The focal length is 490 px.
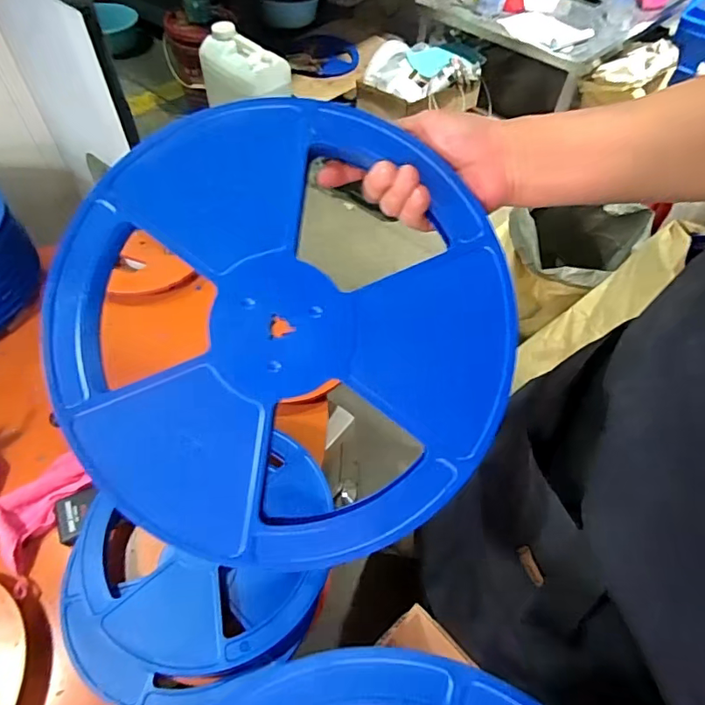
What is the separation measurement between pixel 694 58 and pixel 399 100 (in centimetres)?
129.1

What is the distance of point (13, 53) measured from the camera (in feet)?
3.106

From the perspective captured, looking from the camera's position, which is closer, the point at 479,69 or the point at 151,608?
the point at 151,608

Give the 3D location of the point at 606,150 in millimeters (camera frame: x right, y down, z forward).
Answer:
(176, -139, 342)

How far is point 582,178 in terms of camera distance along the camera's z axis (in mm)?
350

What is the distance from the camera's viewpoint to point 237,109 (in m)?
0.353

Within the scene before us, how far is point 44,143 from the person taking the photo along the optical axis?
1.077m

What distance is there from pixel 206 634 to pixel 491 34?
2.069 meters

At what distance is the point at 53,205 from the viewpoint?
1136mm

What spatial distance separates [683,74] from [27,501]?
2.539 meters

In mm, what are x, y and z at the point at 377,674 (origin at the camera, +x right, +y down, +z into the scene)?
(14, 186, 286)

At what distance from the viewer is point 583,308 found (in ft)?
3.587

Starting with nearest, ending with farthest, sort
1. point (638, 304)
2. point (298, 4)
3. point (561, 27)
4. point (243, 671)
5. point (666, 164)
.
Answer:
point (666, 164) → point (243, 671) → point (638, 304) → point (561, 27) → point (298, 4)

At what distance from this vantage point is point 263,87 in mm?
1679

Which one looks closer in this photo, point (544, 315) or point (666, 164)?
point (666, 164)

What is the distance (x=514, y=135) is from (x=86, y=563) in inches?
26.38

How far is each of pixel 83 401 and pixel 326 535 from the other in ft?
0.631

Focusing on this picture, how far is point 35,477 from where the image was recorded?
0.732 meters

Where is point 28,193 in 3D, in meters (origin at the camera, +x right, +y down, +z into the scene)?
(-0.725, -0.355, 1.095)

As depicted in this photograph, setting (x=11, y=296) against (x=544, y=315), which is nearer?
(x=11, y=296)

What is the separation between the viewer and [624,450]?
25.0cm

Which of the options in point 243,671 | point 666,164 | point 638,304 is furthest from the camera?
point 638,304

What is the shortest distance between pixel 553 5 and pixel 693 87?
190.9cm
